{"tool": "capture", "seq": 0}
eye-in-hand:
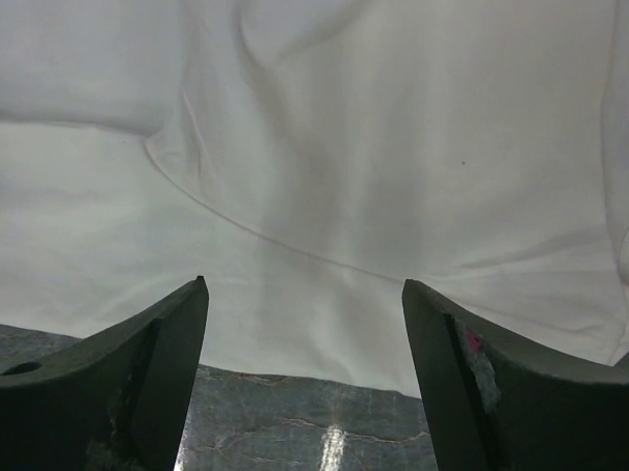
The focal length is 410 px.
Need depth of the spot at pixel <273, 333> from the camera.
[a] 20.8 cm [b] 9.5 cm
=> [a]
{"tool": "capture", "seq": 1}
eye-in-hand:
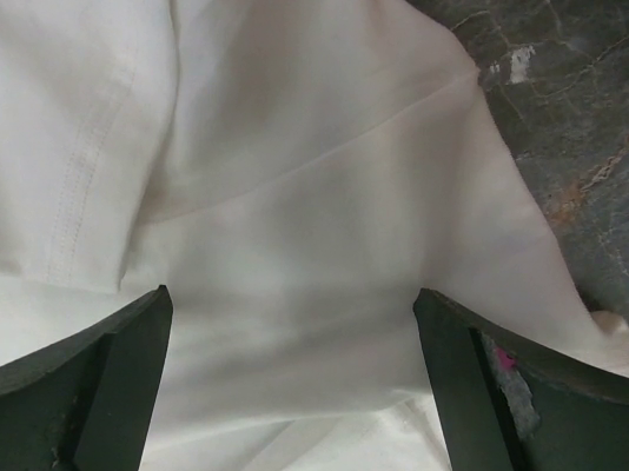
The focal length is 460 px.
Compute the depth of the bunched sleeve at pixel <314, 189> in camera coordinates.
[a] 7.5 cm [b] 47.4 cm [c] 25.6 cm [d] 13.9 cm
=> [d]
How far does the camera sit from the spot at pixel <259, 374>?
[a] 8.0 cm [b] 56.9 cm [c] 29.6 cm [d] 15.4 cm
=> [d]
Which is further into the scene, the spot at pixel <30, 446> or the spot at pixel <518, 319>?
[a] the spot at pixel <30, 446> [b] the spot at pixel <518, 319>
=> [b]
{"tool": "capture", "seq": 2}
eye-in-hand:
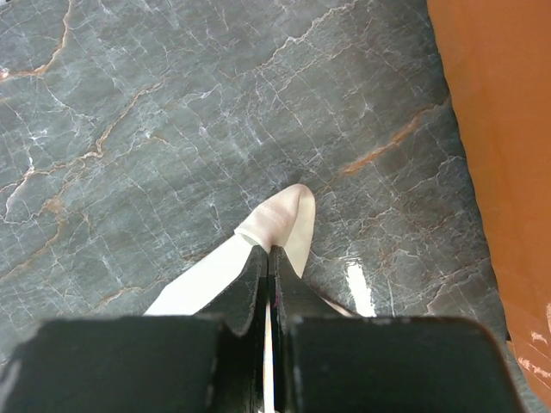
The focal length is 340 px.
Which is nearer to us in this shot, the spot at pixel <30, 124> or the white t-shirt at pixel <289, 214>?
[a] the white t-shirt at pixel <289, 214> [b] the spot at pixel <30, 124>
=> [a]
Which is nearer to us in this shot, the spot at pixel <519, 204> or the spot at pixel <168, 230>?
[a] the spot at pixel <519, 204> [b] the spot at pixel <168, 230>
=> [a]
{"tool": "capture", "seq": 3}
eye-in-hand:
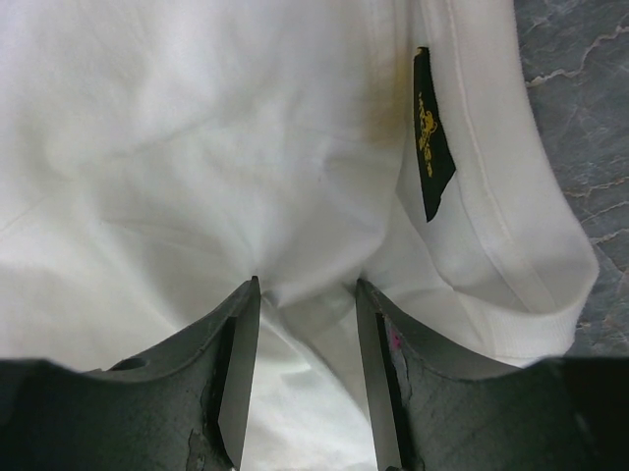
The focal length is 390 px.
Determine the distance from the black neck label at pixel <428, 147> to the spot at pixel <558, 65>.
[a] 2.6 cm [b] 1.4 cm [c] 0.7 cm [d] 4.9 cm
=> [d]
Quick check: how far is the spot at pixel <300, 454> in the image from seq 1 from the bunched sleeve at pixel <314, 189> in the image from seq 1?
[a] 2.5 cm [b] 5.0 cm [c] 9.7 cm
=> [c]
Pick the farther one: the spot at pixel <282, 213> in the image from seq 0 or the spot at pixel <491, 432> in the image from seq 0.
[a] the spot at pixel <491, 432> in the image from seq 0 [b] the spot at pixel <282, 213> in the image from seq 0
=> [b]
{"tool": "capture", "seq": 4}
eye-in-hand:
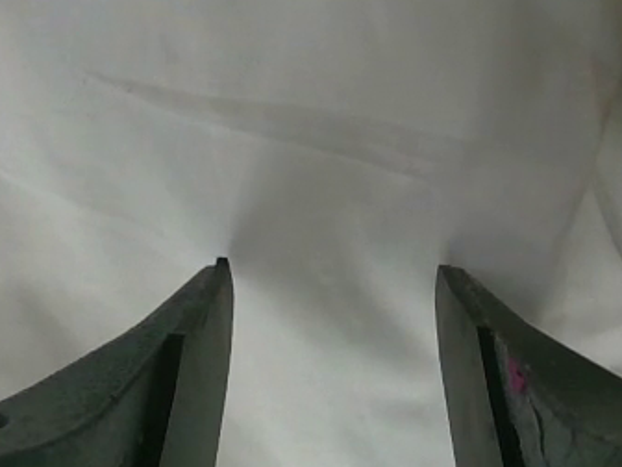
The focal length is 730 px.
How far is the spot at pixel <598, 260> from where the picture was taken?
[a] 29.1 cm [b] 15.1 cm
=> [b]
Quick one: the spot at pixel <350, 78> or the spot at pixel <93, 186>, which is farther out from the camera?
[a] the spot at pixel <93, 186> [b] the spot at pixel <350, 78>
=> [a]
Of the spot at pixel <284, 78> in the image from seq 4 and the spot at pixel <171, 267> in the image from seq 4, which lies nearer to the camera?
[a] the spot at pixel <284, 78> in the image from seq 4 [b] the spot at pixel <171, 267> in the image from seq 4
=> [a]
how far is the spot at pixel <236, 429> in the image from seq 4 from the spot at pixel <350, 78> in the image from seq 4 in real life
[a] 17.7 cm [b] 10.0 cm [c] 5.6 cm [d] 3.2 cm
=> [b]
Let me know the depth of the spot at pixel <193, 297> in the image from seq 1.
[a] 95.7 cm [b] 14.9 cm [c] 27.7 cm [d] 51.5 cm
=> [b]
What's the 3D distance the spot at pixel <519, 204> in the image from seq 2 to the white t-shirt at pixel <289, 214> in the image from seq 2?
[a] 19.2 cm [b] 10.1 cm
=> [b]
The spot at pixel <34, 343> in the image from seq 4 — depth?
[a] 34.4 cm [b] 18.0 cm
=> [b]
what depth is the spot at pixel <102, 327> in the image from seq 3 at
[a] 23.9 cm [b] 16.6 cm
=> [b]
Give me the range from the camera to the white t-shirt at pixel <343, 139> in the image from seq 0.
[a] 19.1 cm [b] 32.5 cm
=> [a]
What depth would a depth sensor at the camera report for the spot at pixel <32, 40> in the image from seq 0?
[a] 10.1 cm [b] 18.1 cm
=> [b]
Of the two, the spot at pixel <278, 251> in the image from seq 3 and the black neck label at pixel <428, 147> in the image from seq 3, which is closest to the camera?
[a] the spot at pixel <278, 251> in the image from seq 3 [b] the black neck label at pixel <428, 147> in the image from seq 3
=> [b]
